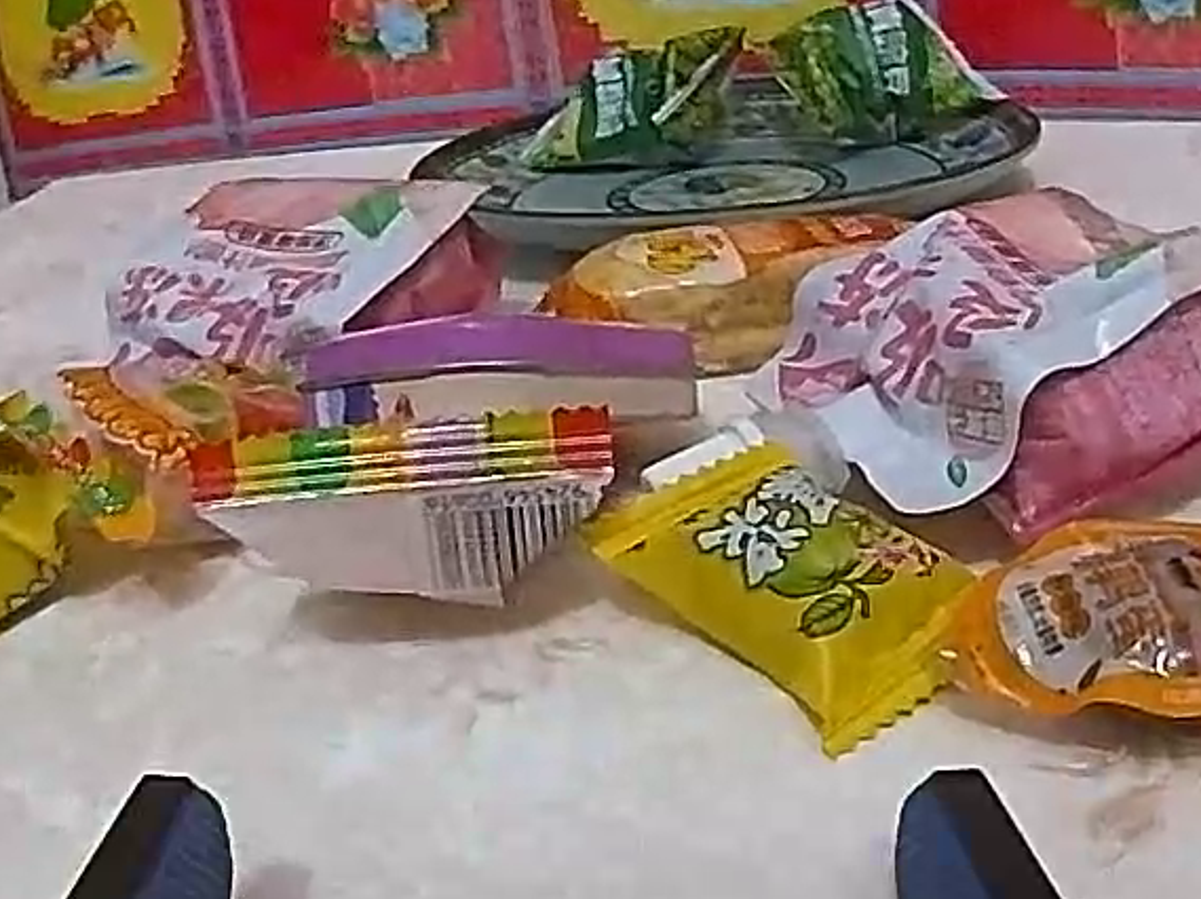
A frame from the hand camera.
<question>The yellow packet near (782, 570): how wide in cm?</question>
<answer>Looks like 2.3 cm.</answer>
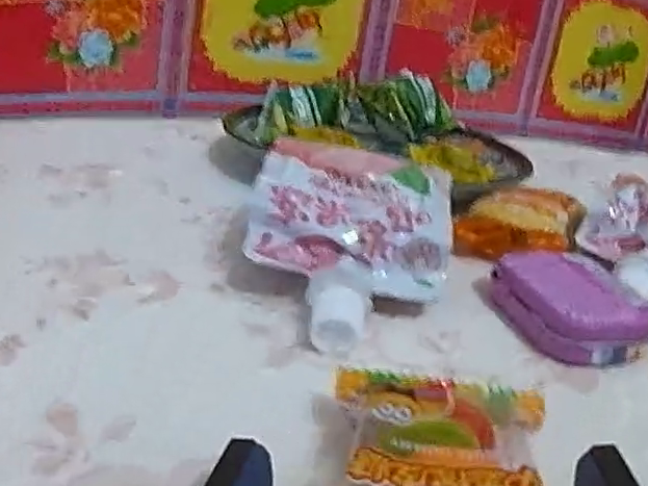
<question>The purple case: how wide in cm?</question>
<answer>Looks like 5.9 cm.</answer>
